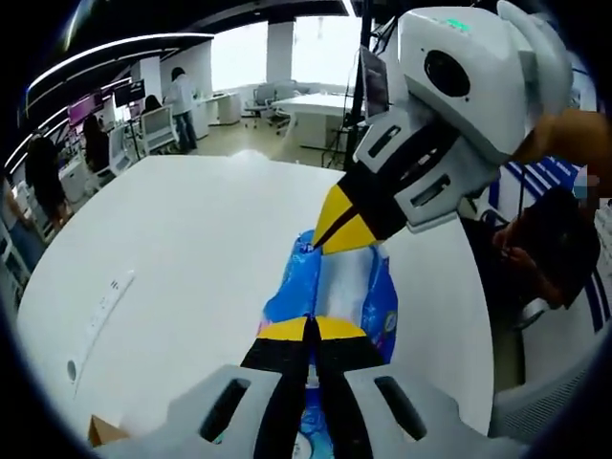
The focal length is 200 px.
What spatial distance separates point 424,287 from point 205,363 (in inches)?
11.96

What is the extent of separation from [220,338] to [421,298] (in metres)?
0.264

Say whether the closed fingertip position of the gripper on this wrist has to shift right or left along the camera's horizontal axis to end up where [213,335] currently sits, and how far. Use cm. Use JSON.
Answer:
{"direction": "left", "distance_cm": 11.4}

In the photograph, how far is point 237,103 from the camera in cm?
369.0

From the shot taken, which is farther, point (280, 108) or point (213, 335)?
point (280, 108)

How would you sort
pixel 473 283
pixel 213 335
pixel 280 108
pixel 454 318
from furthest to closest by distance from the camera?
1. pixel 280 108
2. pixel 473 283
3. pixel 454 318
4. pixel 213 335

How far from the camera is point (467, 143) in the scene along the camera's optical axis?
77mm

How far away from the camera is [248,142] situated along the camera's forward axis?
2911mm

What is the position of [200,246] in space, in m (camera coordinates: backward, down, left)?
(-0.293, 0.029, 0.185)

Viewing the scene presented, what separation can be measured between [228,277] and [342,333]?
0.215m

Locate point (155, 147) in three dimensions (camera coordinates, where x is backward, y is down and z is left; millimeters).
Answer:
(-1802, -1009, 1978)

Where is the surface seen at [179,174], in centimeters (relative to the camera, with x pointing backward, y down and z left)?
(-48.3, -15.8, 39.3)

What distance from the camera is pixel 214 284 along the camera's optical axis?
0.804 feet

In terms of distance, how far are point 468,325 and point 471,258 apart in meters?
0.149

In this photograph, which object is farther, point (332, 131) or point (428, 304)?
point (332, 131)

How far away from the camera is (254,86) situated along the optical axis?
3.715 m

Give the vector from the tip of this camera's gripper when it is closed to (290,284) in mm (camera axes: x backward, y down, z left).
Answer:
(-15, -11, 14)

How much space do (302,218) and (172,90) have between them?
3.491 meters

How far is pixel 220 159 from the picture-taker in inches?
21.67

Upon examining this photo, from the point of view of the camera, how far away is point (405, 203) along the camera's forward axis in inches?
4.10

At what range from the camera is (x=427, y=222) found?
97mm

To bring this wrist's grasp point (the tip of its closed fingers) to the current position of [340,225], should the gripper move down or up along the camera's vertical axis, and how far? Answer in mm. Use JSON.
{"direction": "up", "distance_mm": 53}

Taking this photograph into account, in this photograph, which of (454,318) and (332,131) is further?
(332,131)

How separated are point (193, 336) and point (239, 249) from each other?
0.489 ft

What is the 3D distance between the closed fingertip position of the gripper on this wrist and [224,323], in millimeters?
146

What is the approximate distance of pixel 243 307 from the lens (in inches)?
8.85

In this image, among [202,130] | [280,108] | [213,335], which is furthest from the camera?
[202,130]
